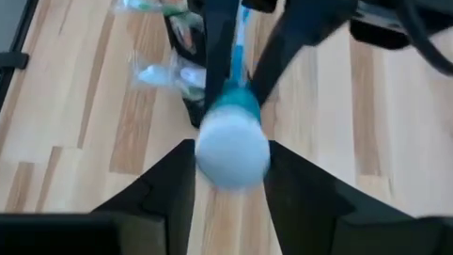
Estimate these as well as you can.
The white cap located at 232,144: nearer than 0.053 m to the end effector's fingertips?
Yes.
